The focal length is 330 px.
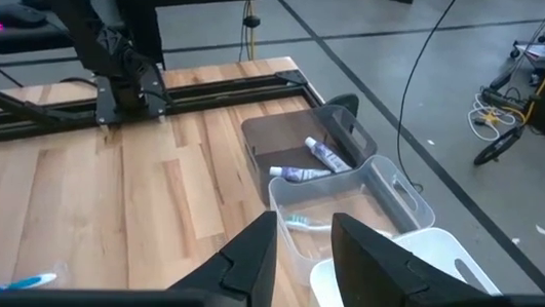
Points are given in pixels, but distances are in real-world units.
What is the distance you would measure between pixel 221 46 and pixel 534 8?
3785 mm

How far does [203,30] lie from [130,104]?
8.460 ft

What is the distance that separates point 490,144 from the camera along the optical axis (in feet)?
6.60

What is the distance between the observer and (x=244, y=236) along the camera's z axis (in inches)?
3.28

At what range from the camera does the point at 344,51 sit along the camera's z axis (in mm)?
2867

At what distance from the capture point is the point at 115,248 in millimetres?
455

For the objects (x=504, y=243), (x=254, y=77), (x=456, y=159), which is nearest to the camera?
(x=254, y=77)

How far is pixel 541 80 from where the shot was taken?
2540mm

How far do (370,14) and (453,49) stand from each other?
37.37 inches

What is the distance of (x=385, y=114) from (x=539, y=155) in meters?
0.94

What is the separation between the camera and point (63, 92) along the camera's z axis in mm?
718

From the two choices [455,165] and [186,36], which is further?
[186,36]

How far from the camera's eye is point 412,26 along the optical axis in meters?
3.38

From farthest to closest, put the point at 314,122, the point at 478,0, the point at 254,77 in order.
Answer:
the point at 478,0 → the point at 254,77 → the point at 314,122

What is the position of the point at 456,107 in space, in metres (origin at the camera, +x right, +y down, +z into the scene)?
(1.298, -0.324, 2.321)

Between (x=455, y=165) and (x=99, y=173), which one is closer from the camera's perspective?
(x=99, y=173)

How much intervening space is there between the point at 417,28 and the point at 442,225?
2.49 metres

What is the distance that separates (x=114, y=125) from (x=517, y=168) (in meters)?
2.10

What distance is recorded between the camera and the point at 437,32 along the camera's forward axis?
10.812 feet

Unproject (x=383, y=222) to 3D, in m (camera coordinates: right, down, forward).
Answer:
(0.172, 0.107, 0.507)

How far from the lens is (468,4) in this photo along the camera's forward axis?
391.2 cm

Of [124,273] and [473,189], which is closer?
[124,273]

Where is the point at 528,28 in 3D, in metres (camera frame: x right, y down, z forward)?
(2.690, -1.314, 3.459)
